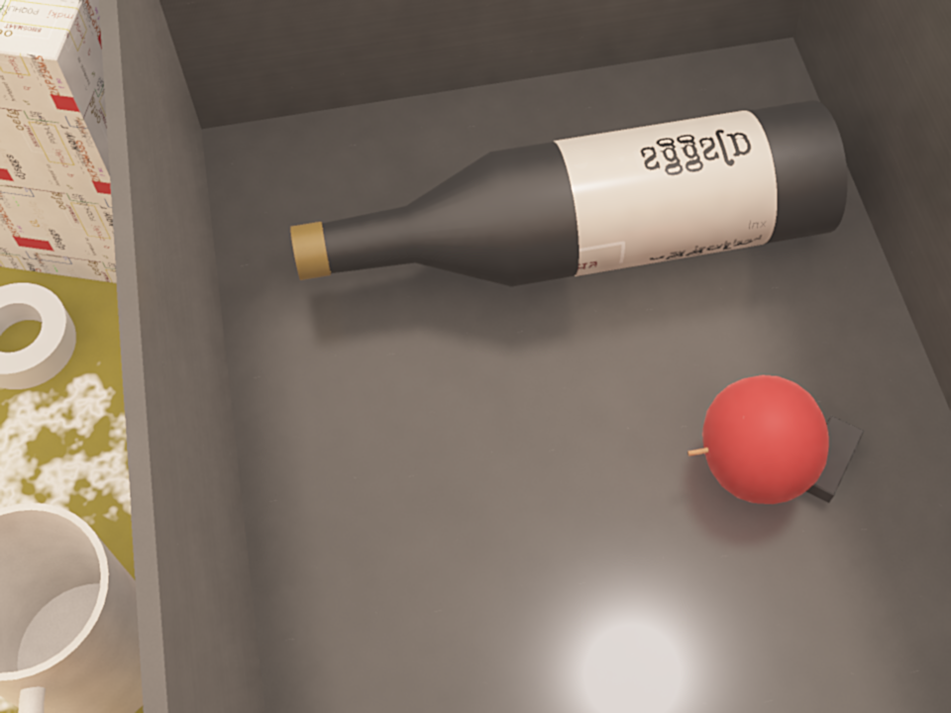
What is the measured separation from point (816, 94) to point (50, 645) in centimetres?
55.2

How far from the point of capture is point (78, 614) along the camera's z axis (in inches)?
23.87

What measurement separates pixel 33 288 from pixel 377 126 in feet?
0.749

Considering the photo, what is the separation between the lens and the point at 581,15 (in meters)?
0.729

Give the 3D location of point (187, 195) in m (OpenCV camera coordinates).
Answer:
(-0.151, -0.084, 0.632)

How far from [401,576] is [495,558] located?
49 millimetres

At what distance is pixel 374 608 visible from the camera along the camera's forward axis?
23.93 inches

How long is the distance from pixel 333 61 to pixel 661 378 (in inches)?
10.73

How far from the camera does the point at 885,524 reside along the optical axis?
2.057 ft

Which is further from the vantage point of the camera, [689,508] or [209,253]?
[209,253]

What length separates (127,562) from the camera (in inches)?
24.53

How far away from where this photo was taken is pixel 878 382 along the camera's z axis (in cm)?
66.6

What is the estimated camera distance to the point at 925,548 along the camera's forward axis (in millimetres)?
621

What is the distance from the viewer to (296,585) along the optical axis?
0.614m

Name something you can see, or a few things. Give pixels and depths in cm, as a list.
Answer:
- bottle (606, 201): 64.0 cm

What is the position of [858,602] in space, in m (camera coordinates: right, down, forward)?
(0.193, 0.124, 0.608)

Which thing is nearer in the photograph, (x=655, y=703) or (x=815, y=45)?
(x=655, y=703)

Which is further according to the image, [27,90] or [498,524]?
[498,524]
